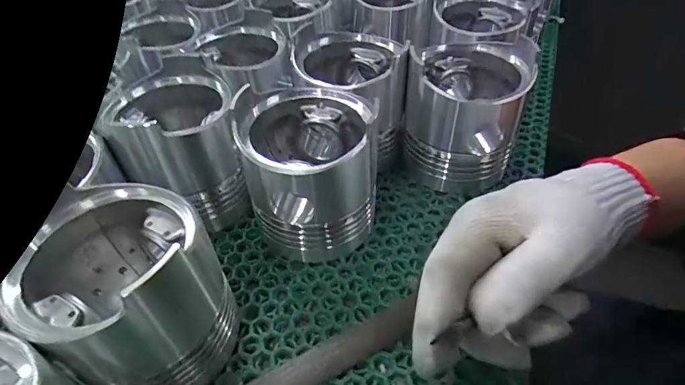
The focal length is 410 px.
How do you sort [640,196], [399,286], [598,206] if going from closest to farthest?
[598,206]
[640,196]
[399,286]

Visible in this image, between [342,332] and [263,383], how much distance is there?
0.167 ft

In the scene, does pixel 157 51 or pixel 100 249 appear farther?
pixel 157 51

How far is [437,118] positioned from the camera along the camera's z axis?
280 mm

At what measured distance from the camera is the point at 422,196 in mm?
316

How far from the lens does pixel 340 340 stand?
0.23m

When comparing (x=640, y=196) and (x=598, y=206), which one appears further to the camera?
(x=640, y=196)

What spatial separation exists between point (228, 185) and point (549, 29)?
17.55 inches

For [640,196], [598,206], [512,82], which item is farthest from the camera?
[512,82]

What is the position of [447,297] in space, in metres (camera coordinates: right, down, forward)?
(0.044, 0.044, 0.175)

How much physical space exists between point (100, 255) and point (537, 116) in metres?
0.37

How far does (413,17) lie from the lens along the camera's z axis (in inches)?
14.30

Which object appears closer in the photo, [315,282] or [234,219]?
[315,282]

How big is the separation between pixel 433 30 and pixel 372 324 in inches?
9.94

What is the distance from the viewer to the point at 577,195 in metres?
0.20

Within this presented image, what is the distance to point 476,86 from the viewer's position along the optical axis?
12.48 inches

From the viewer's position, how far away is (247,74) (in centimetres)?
30.6

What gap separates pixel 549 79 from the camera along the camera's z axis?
42.4cm

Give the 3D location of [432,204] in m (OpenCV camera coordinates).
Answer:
(0.068, 0.009, 0.310)

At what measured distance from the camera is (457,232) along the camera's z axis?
0.19 meters

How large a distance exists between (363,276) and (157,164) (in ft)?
0.49

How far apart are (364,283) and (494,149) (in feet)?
0.42

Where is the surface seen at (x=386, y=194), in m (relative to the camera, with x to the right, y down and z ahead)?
(0.034, 0.001, 0.320)
